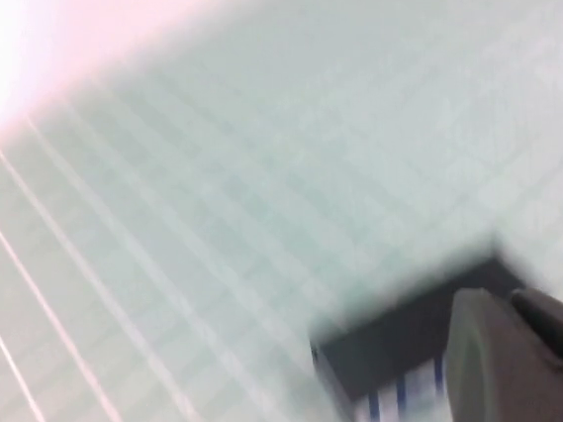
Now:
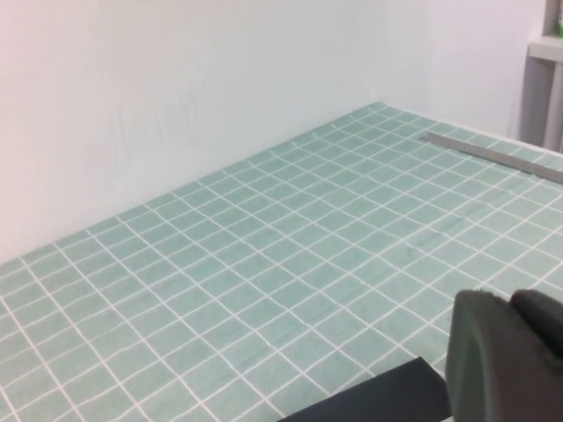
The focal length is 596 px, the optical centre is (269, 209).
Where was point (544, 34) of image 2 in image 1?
out of view
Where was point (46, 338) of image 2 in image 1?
[73, 226]
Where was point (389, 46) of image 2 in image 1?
out of view
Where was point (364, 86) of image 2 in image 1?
out of view
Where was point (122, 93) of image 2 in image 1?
out of view
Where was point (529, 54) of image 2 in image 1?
out of view
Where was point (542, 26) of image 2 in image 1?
out of view
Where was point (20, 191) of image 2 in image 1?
[25, 63]
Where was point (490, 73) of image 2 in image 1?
out of view
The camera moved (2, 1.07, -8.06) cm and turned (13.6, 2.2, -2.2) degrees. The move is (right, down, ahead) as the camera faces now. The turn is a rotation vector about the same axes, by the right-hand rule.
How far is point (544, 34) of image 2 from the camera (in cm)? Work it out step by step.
Match in image 1: out of view, so can't triangulate
Depth ~ 139.3 cm
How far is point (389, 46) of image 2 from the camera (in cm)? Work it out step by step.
Match in image 1: out of view, so can't triangulate
Depth ~ 110.6 cm
